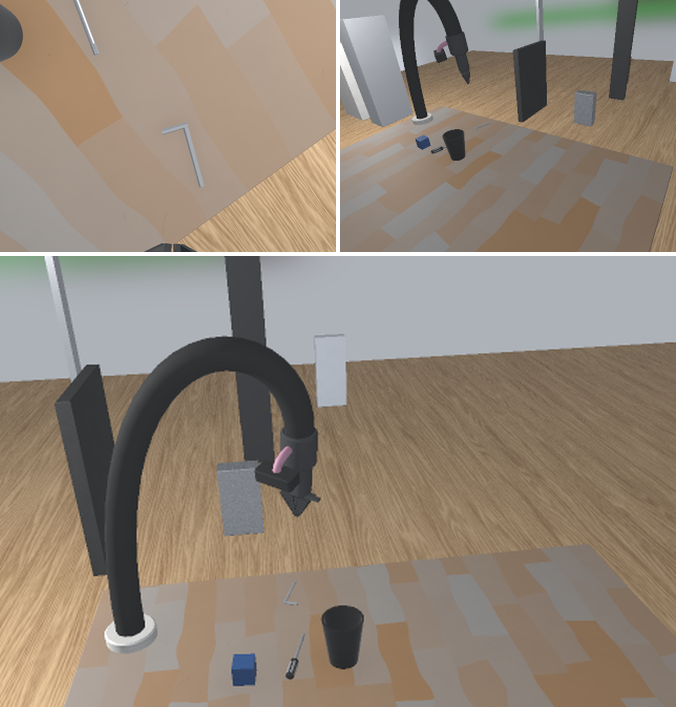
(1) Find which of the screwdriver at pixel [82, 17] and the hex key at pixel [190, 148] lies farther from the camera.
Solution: the hex key
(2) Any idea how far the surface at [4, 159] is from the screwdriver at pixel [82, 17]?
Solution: 15.7 cm
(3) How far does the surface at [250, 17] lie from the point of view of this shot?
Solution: 29.8 cm
